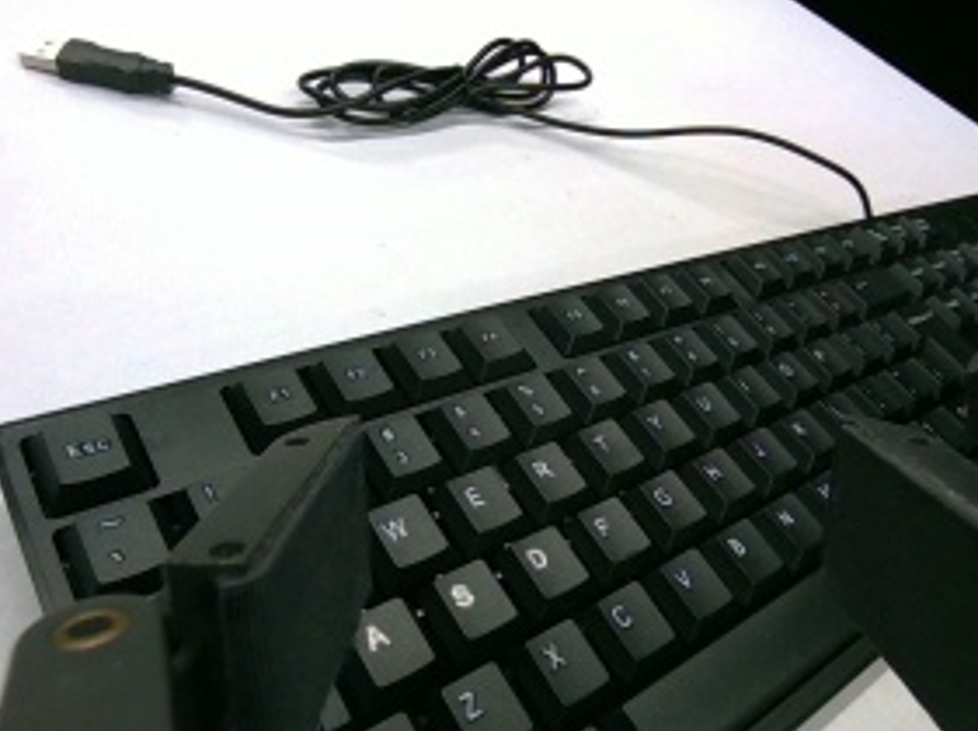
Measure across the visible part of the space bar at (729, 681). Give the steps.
Actual size ≈ 1.6 cm
Edge pixels: (705, 649), (755, 716)
Size in pixels = √((755 − 705)² + (716 − 649)²) = 84 px
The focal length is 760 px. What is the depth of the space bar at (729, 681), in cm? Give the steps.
Distance = focal length × actual size / size in pixels = 760 × 1.6 / 84 = 14.5 cm
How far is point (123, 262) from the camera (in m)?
0.206
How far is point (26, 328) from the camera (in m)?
0.182
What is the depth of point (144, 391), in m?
0.158
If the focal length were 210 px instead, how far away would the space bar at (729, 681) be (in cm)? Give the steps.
Distance = focal length × actual size / size in pixels = 210 × 1.6 / 84 = 4.0 cm
